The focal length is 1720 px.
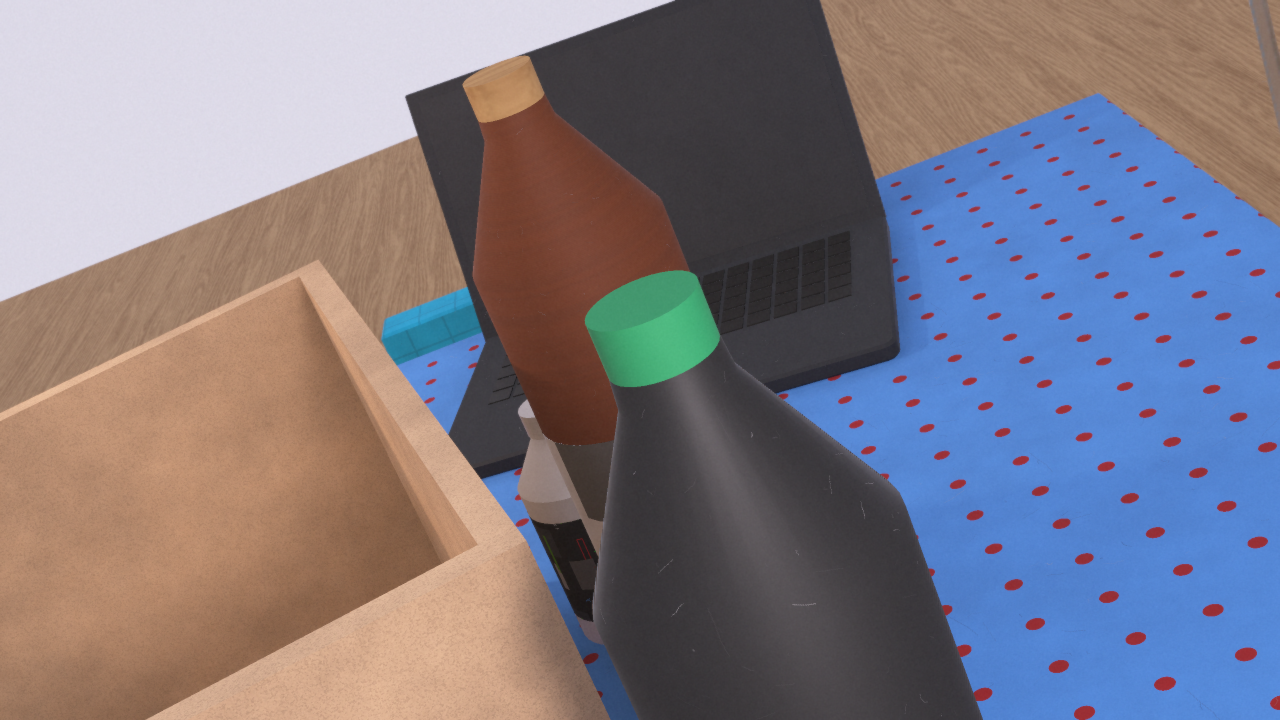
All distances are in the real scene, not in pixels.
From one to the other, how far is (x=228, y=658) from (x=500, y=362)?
384 millimetres

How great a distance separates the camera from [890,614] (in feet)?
1.41

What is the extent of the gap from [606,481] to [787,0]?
58.5 cm

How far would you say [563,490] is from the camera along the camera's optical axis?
0.85 metres

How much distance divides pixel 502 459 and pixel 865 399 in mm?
243

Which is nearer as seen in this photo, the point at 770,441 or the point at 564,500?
the point at 770,441

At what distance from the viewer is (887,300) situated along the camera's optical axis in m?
1.10

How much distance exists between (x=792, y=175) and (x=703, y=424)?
2.761 ft

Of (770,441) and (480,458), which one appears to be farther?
(480,458)

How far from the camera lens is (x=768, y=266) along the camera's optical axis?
1227 millimetres

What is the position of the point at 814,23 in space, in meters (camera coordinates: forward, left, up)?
(1.225, -0.124, 0.240)

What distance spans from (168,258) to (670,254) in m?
4.41

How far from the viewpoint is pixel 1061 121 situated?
1.30 m

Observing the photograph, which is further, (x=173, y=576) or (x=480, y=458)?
(x=480, y=458)

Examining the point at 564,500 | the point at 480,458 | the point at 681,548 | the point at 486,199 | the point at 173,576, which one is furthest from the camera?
the point at 480,458

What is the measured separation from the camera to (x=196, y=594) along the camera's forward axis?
2.995 feet

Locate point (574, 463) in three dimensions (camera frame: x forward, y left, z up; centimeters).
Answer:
(74.9, 2.9, -4.5)

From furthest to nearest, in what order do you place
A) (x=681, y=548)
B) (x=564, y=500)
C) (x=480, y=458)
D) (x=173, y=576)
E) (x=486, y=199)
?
(x=480, y=458), (x=173, y=576), (x=564, y=500), (x=486, y=199), (x=681, y=548)

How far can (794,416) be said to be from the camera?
0.44 meters

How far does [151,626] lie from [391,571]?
0.13 metres

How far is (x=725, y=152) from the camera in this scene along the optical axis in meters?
1.25

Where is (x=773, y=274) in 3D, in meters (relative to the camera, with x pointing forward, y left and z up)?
(1.213, -0.094, 0.060)

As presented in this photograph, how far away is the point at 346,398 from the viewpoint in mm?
911
